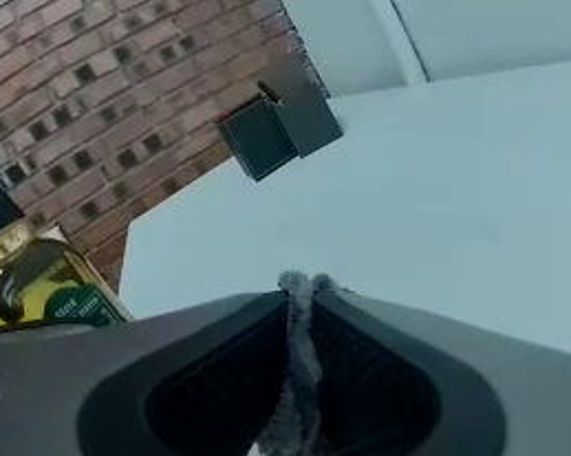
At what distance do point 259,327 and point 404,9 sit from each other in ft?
1.89

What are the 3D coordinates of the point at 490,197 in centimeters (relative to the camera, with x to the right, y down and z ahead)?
(15.0, -1.6, 22.2)

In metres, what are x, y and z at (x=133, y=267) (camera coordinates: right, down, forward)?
(-0.230, 0.067, 0.502)

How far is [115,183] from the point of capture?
0.79 meters

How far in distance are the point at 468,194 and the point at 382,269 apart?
8.9 centimetres

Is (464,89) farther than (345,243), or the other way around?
(464,89)

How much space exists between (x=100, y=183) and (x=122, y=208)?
0.267 ft

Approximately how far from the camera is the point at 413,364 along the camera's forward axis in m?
0.07

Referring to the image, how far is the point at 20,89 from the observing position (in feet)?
2.09

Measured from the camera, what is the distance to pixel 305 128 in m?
0.50

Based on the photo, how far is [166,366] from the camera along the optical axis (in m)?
0.07

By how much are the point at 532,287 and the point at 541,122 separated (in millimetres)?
183

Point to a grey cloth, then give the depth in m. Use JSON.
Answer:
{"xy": [296, 380], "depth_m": 0.110}

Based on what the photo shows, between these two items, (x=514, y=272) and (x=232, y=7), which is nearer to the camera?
(x=514, y=272)

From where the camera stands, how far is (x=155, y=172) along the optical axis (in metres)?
0.81

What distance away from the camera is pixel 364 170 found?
1.207 feet

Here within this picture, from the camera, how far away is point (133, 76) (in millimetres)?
716

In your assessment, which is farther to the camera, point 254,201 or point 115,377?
point 254,201
